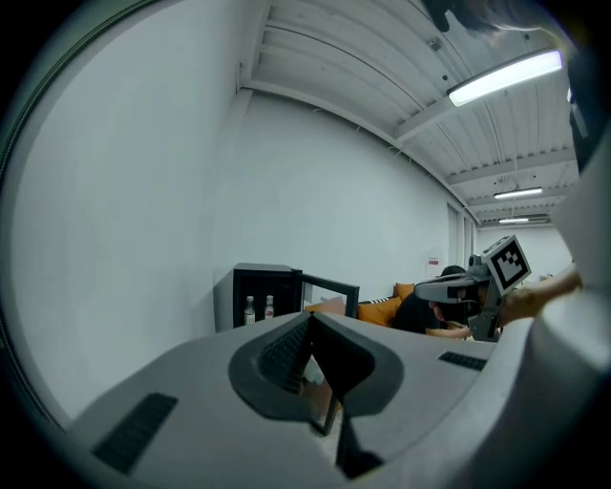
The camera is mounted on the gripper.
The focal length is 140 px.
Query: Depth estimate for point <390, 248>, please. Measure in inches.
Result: around 63.9in
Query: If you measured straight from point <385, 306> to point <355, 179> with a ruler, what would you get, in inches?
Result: around 55.1in
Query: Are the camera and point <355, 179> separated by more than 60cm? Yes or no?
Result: yes
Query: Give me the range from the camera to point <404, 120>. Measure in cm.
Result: around 133.3cm
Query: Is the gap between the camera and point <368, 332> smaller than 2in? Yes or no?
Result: no
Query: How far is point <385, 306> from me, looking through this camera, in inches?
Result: around 53.0in
